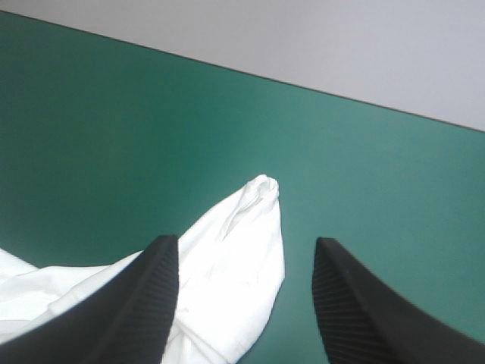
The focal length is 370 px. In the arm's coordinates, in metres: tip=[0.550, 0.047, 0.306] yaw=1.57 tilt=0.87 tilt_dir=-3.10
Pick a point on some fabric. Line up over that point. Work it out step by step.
Fabric: at (231, 265)
Spot straight below the gripper: (252, 327)
Gap right in the image ≈ -0.018 m
Gap up in the image ≈ 0.045 m
Image right, in the arm's axes = (cos(yaw), sin(yaw)) = (cos(1.57), sin(1.57)) = (0.001, 1.000)
Image up, in the arm's axes = (-sin(yaw), cos(yaw)) = (-1.000, 0.001)
Move = gap right * image right + gap up * image up = -0.018 * (0.001, 1.000) + 0.045 * (-1.000, 0.001) = (-0.045, -0.018) m
Goal = tip + move = (0.550, 0.047) + (-0.045, -0.018) = (0.505, 0.029) m
Length of the move = sqrt((-0.045)^2 + (-0.018)^2) = 0.048 m
Lined up to begin with (within 0.02 m)? 0.048 >= 0.02, so no
